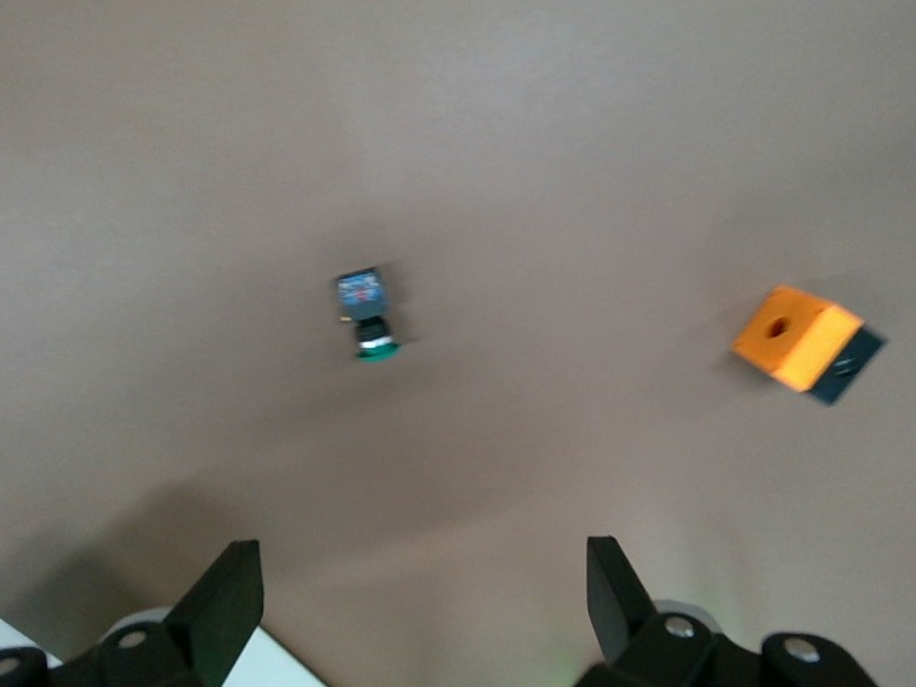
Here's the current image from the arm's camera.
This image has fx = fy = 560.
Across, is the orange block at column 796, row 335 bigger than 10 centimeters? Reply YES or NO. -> NO
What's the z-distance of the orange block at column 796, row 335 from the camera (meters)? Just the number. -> 0.462
